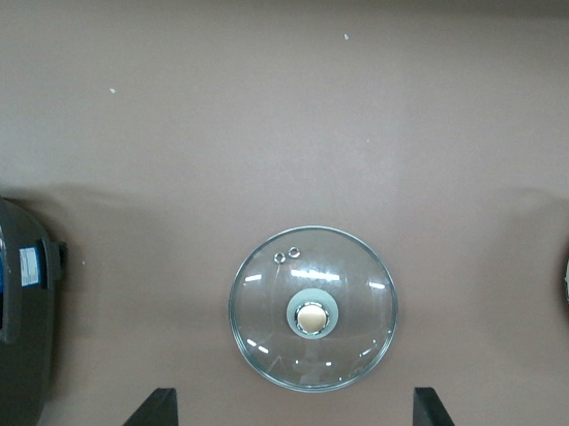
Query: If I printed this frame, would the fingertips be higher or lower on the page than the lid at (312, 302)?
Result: Lower.
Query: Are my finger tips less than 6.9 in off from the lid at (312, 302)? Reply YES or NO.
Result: NO.
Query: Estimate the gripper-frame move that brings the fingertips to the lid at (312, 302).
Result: 0.1 in to the left, 1.8 in down, 14.6 in forward.
